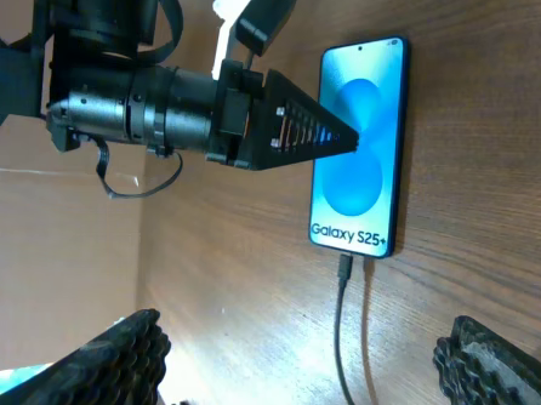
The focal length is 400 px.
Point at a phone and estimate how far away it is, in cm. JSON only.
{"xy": [363, 84], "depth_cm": 29.8}
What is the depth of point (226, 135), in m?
0.249
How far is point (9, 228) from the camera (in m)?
0.741
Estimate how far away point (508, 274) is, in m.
0.214
